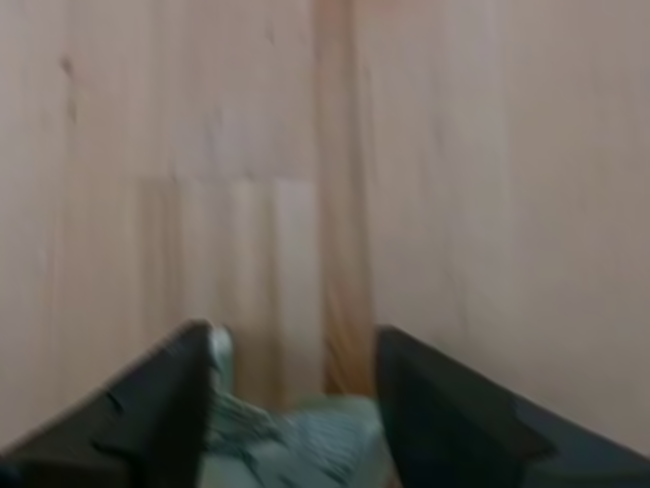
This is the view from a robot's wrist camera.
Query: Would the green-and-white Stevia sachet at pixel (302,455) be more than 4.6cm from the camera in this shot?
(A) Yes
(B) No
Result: (A) Yes
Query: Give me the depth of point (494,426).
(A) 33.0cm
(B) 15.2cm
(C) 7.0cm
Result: (C) 7.0cm
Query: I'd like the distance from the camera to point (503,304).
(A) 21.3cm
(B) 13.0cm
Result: (B) 13.0cm
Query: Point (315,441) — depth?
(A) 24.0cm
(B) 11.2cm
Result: (B) 11.2cm
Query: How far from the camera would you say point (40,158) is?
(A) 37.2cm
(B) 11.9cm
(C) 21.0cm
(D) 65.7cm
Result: (B) 11.9cm
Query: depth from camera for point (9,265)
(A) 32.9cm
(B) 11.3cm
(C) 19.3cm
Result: (B) 11.3cm
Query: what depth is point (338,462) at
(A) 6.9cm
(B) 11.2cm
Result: (B) 11.2cm
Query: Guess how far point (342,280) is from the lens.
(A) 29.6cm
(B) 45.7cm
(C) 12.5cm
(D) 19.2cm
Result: (C) 12.5cm
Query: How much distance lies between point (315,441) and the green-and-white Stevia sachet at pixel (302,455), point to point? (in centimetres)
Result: 0.4cm
